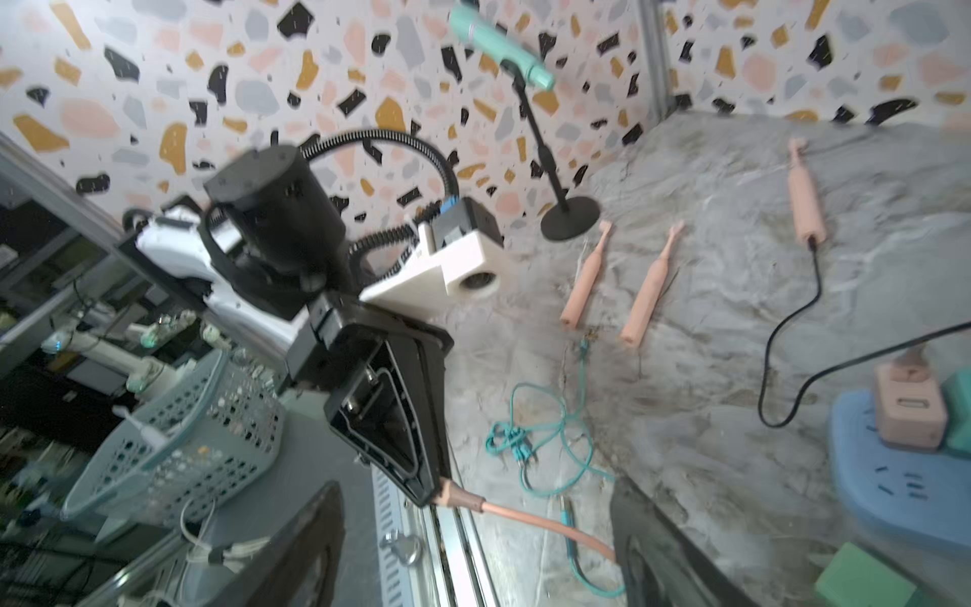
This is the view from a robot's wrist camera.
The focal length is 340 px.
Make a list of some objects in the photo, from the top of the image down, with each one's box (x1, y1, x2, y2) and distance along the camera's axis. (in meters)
- teal microphone: [449, 3, 555, 91], 0.525 m
- pink electric toothbrush: [788, 139, 827, 246], 0.399 m
- pink electric toothbrush: [620, 221, 685, 349], 0.417 m
- pink electric toothbrush: [561, 221, 612, 329], 0.487 m
- teal cable: [484, 338, 614, 498], 0.416 m
- light blue plastic basket: [61, 350, 284, 528], 0.557 m

